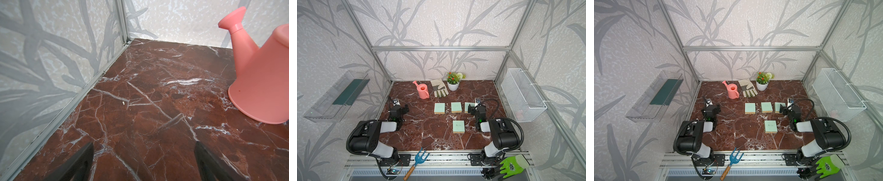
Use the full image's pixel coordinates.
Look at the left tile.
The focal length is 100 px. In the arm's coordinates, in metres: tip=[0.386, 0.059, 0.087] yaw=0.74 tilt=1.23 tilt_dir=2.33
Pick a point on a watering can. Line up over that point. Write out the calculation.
Watering can: at (258, 78)
Spot straight below the gripper: (146, 164)
Error right in the image ≈ 0.176 m
Error up in the image ≈ 0.090 m
Image right, in the arm's axes = (cos(yaw), sin(yaw)) = (cos(0.74), sin(0.74)) = (0.738, 0.674)
Image up, in the arm's axes = (-sin(yaw), cos(yaw)) = (-0.674, 0.738)
Move = error right × image right + error up × image up = 0.176 × (0.738, 0.674) + 0.090 × (-0.674, 0.738) = (0.069, 0.185) m
Target = tip + move = (0.386, 0.059) + (0.069, 0.185) = (0.455, 0.244) m
Length of the move = √(0.069² + 0.185²) = 0.197 m
Lined up before moving (within 0.02 m)? 0.197 ≥ 0.02, so no
